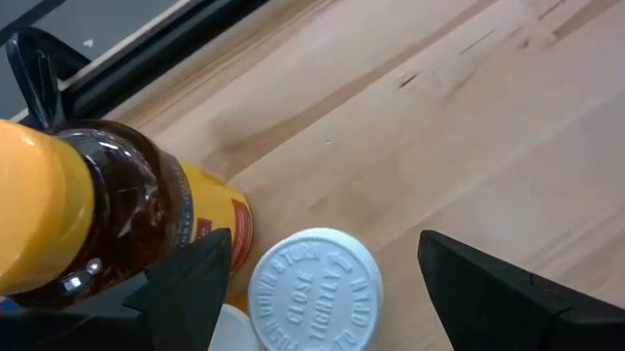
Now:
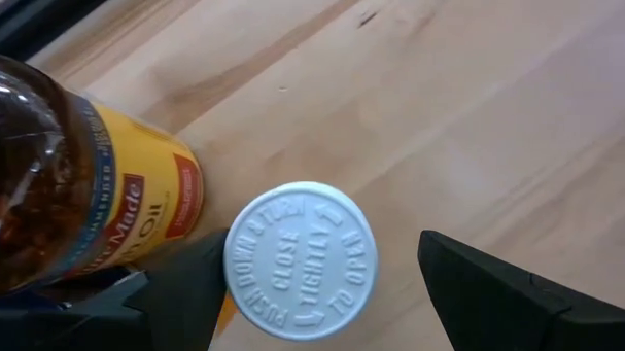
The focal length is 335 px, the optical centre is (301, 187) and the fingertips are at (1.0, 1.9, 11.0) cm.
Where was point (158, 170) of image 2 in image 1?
[221, 214]
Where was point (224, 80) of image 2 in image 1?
[277, 131]
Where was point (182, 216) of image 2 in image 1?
[235, 254]
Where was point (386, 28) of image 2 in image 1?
[424, 89]
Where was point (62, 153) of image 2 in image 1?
[156, 198]
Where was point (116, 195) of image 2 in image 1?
[192, 236]
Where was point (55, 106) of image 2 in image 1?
[149, 159]
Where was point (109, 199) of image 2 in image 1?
[187, 240]
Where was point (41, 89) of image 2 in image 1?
[140, 146]
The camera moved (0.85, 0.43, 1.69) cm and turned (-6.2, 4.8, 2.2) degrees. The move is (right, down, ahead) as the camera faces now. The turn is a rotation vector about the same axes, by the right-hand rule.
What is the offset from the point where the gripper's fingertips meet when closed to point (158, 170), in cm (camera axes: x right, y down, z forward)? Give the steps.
Same point in image 1: (221, 214)
Lens distortion: small
Without the rotation = (221, 214) rotated by (6.2, -4.8, -2.2) degrees = (191, 182)
Disparity in x = 191 - 158 = 33 px
Pixels from centre = 191 - 301 = -110 px
Depth = (focal length · move right - pixels from centre · move ahead) / disparity = (335 · 0.85 - (-110) · 1.69) / 33 = (284.75 - (-185.9)) / 33 = 470.65 / 33 = 14.3 cm
Right of the camera = (x - centre x) · depth / focal length = (158 - 301) · 14.3 / 335 = -6.1 cm
Down from the camera = (y - centre y) · depth / focal length = (170 - 187) · 14.3 / 335 = -0.7 cm
From the fingertips = (right, down, depth) - fingertips = (-6.1, -0.7, 14.3) - (1.0, 1.9, 11.0) = (-7.1, -2.6, 3.3) cm
Between the fingers? no
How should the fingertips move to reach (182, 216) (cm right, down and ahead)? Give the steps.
Same point in image 1: (235, 254)
Lens distortion: small
Without the rotation = (235, 254) rotated by (6.2, -4.8, -2.2) degrees = (209, 221)
Disparity in x = 209 - 182 = 27 px
Pixels from centre = 209 - 301 = -92 px
Depth = (focal length · move right - pixels from centre · move ahead) / disparity = (335 · 0.85 - (-92) · 1.69) / 27 = (284.75 - (-155.48)) / 27 = 440.23 / 27 = 16.3 cm
Right of the camera = (x - centre x) · depth / focal length = (182 - 301) · 16.3 / 335 = -5.8 cm
Down from the camera = (y - centre y) · depth / focal length = (216 - 187) · 16.3 / 335 = 1.4 cm
From the fingertips = (right, down, depth) - fingertips = (-5.8, 1.4, 16.3) - (1.0, 1.9, 11.0) = (-6.8, -0.5, 5.3) cm
Between the fingers? no
